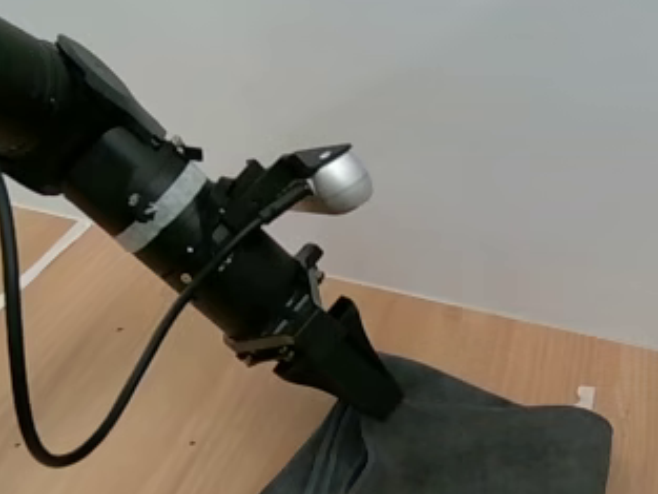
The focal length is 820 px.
[request] Can you tell how far the surface at [234, 173] is from the camera in inches? Tell me briefly.
[reply] The surface at [234, 173] sits 25.7 inches from the camera.
[request] From the camera, how far is the surface at [242, 492] in inches? Tell me briefly.
[reply] The surface at [242, 492] sits 19.3 inches from the camera.
[request] Out of the surface at [26, 230] and the surface at [127, 423], which is closer in? Use a full sentence.
[reply] In this photo, of the surface at [26, 230] and the surface at [127, 423], the one closer to the camera is the surface at [127, 423].
[request] Depth reading at the surface at [530, 228] in inches? Use a full sentence.
[reply] Seen from the camera, the surface at [530, 228] lies at a depth of 22.7 inches.
